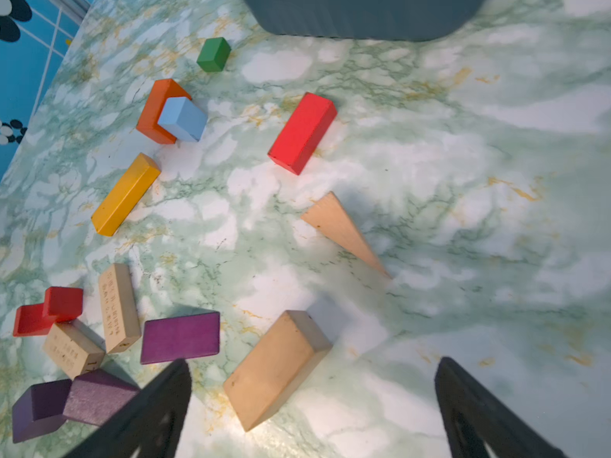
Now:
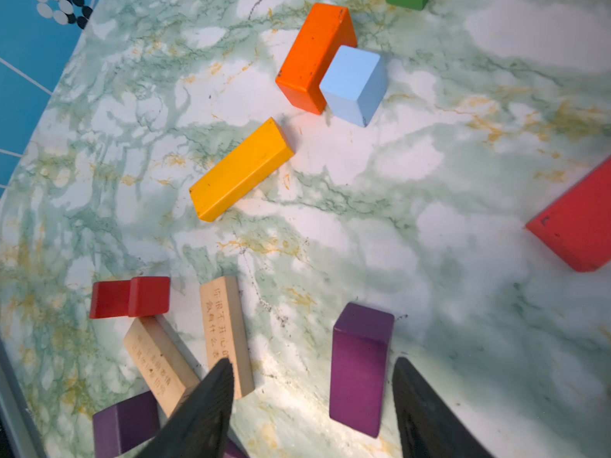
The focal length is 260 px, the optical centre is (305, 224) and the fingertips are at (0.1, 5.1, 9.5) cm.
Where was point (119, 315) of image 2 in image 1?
[41, 331]
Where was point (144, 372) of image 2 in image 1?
[59, 363]
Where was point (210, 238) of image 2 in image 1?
[110, 247]
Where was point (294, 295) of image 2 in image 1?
[164, 258]
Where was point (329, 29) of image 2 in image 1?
[162, 91]
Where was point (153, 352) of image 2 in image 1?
[65, 341]
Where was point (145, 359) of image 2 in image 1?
[59, 350]
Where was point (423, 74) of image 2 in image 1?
[225, 103]
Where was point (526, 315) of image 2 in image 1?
[280, 209]
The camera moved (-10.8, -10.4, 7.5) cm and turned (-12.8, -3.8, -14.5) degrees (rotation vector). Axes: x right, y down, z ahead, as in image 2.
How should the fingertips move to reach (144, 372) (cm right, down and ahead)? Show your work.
In image 1: (59, 363)
Lens distortion: small
Without the rotation = (59, 363) rotated by (12.8, 3.8, 14.5) degrees = (86, 236)
Parallax in y = 236 - 372 = -136 px
Pixels from centre = 236 - 224 = 12 px
Depth = (focal length * move down - pixels from centre * move ahead) / parallax = (260 * (-10.4) - 12 * 7.5) / (-136) = (-2704 - 90) / (-136) = -2794 / (-136) = 20.5 cm
Right of the camera ~ -12.8 cm
Down from the camera ~ 11.0 cm
From the fingertips = (right, down, depth) - fingertips = (-12.8, 11.0, 20.5) - (0.1, 5.1, 9.5) = (-12.9, 5.9, 11.0) cm
Would closing now pinch that exact spot? no
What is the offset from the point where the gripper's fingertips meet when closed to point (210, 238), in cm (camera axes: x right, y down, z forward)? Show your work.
In image 1: (110, 247)
Lens distortion: small
Without the rotation = (110, 247) rotated by (12.8, 3.8, 14.5) degrees = (139, 143)
Parallax in y = 143 - 238 = -95 px
Pixels from centre = 143 - 224 = -81 px
Depth = (focal length * move down - pixels from centre * move ahead) / parallax = (260 * (-10.4) - (-81) * 7.5) / (-95) = (-2704 - (-607.5)) / (-95) = -2096.5 / (-95) = 22.1 cm
Right of the camera = (x - centre x) * depth / focal length = (210 - 305) * 22.1 / 260 = -8.1 cm
Down from the camera = (y - centre y) * depth / focal length = (238 - 224) * 22.1 / 260 = 1.2 cm
From the fingertips = (right, down, depth) - fingertips = (-8.1, 1.2, 22.1) - (0.1, 5.1, 9.5) = (-8.2, -3.9, 12.6) cm
Would closing now pinch that exact spot? no
